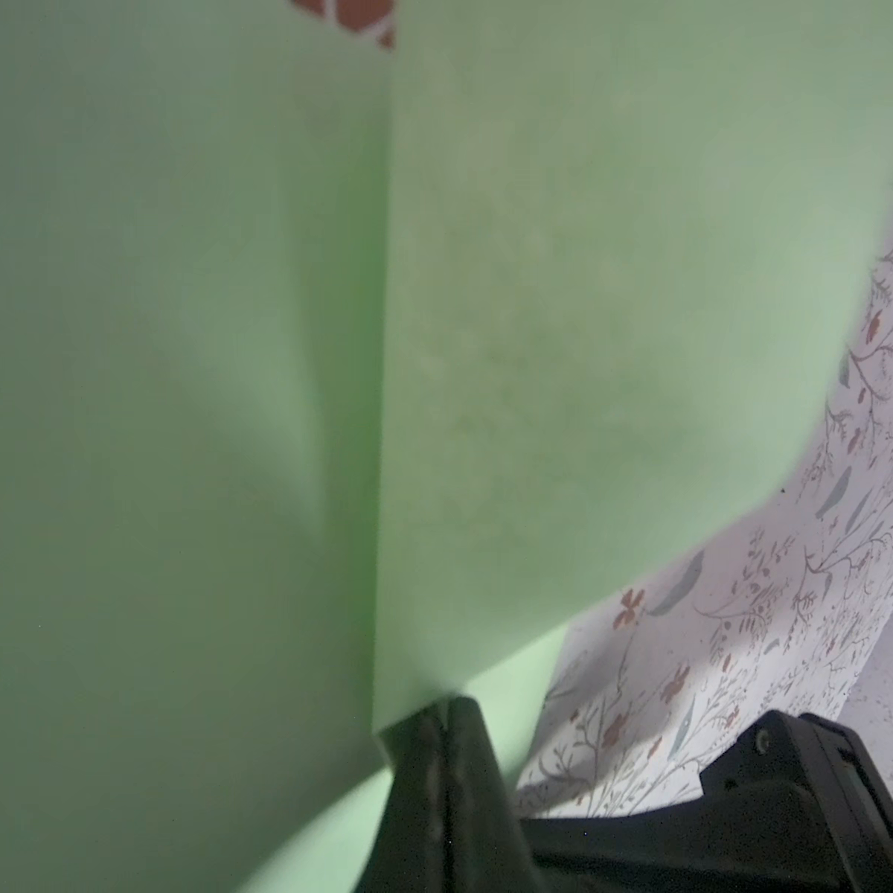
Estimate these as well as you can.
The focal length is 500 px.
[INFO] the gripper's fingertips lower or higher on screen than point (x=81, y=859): higher
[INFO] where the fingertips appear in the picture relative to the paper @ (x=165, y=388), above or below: below
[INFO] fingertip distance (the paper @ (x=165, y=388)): 8 centimeters
